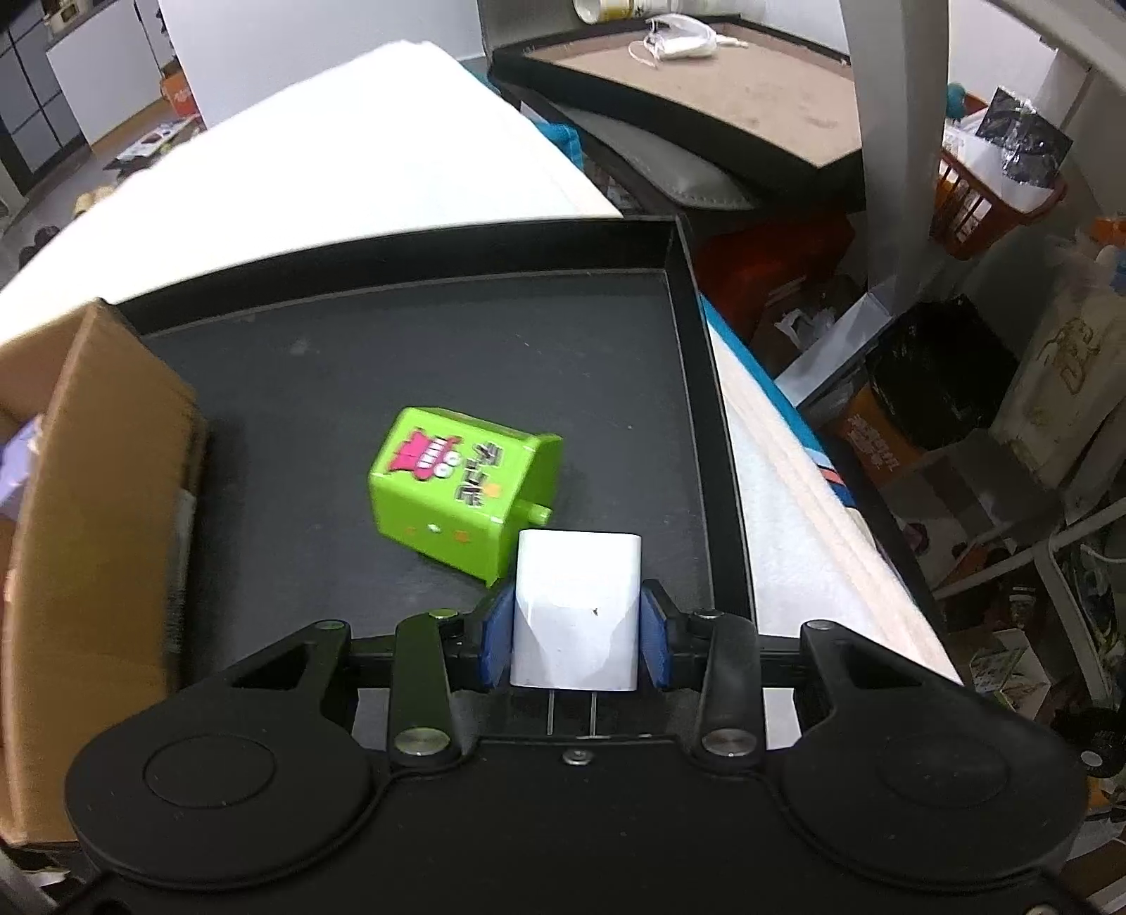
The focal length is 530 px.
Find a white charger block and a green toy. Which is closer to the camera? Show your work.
White charger block: at (576, 579), depth: about 12.4 cm
Green toy: at (455, 484), depth: about 14.4 cm
Comparison: 12.4 < 14.4
Closer to the camera: white charger block
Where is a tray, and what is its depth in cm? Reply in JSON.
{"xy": [572, 329], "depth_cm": 21.8}
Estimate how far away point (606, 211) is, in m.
0.26
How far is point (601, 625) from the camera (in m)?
0.12
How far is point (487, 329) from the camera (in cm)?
21.9
